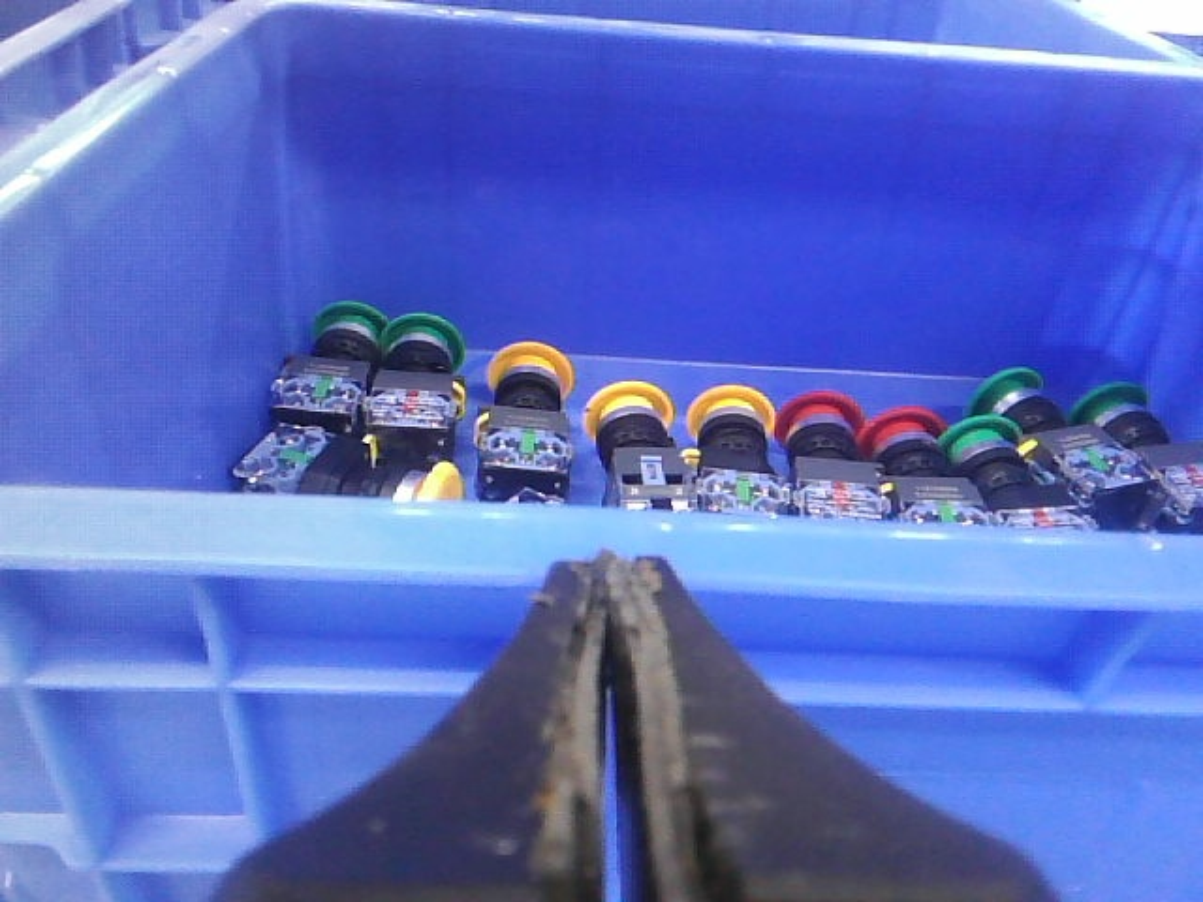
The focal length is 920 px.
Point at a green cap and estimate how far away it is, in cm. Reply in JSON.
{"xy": [1021, 376], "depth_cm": 42.2}
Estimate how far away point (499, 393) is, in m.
0.396
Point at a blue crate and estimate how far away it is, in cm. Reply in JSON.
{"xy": [884, 220], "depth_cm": 43.8}
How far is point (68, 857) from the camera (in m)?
0.159
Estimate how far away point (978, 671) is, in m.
0.149
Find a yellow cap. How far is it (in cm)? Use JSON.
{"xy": [621, 395], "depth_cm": 38.8}
